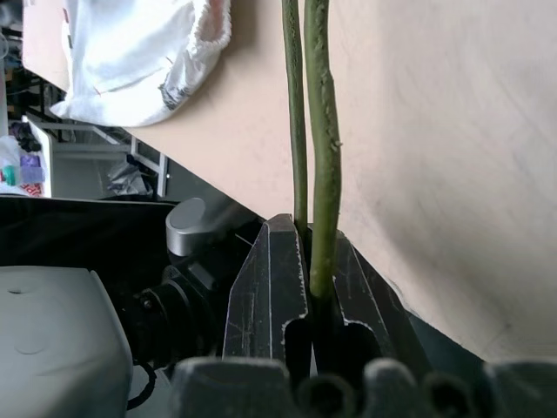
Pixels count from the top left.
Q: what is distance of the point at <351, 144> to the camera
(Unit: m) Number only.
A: 0.132
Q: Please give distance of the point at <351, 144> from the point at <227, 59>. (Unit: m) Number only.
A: 0.090
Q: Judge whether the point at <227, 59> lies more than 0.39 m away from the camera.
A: no
